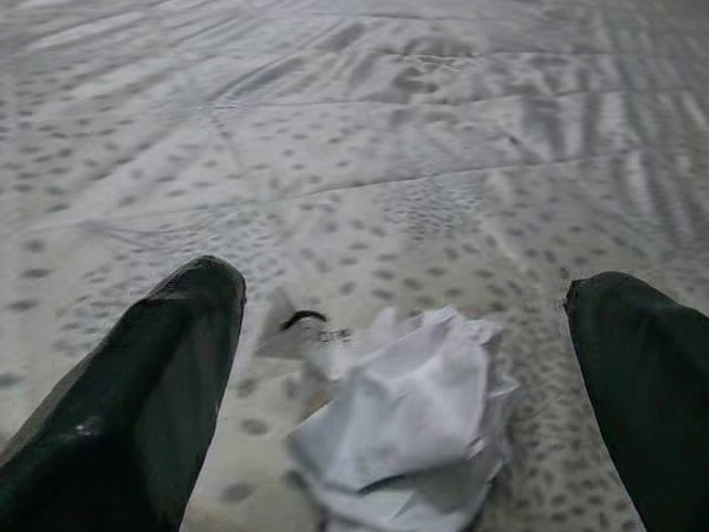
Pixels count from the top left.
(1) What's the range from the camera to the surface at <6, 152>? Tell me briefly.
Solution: About 248 millimetres from the camera.
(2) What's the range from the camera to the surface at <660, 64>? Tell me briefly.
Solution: About 565 millimetres from the camera.
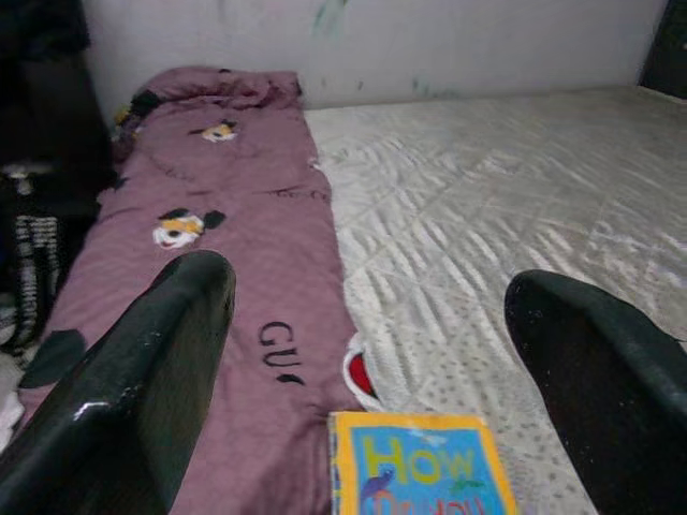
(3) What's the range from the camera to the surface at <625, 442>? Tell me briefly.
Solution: About 64 millimetres from the camera.
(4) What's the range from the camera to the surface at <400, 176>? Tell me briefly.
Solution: About 968 millimetres from the camera.
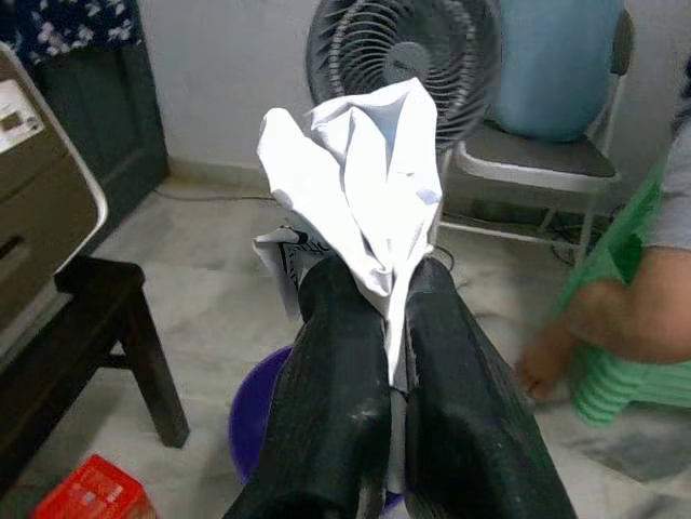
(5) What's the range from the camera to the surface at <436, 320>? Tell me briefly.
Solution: About 68 millimetres from the camera.
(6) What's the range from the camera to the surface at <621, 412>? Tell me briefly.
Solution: About 946 millimetres from the camera.
